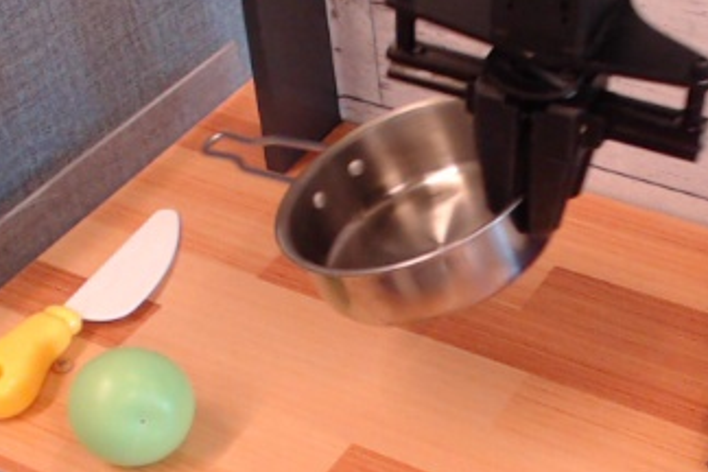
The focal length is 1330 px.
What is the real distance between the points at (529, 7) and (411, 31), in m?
0.049
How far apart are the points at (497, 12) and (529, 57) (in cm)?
1.6
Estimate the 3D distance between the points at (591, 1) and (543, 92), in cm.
3.8
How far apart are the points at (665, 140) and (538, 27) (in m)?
0.051
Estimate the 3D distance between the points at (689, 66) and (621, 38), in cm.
2.3
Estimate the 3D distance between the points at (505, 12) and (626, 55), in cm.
3.7
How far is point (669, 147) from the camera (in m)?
0.395
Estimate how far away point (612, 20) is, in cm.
39.3
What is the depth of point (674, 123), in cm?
39.1
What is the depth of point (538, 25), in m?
0.374
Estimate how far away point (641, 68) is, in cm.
37.8
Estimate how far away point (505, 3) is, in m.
0.373
